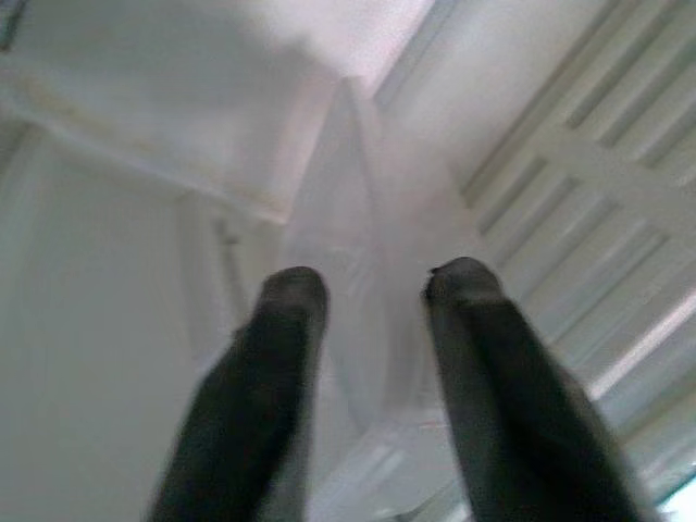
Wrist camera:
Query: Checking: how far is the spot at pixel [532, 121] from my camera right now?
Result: Roughly 359 millimetres.
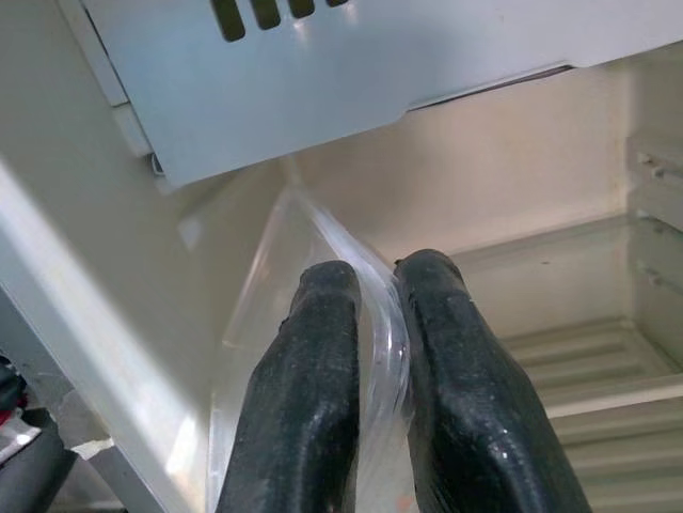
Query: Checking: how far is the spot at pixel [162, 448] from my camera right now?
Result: Roughly 188 millimetres.
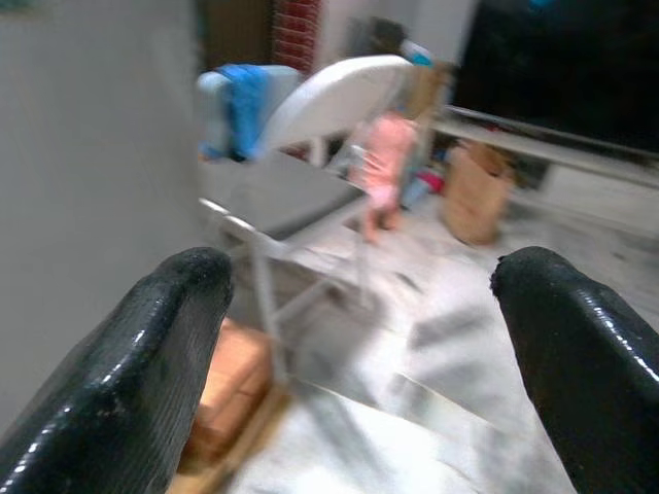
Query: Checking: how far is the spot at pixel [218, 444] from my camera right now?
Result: Roughly 797 millimetres.
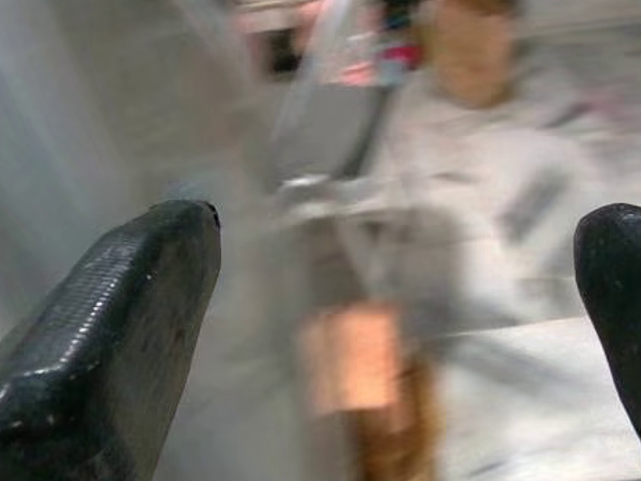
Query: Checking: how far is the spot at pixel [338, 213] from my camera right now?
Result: Roughly 902 millimetres.
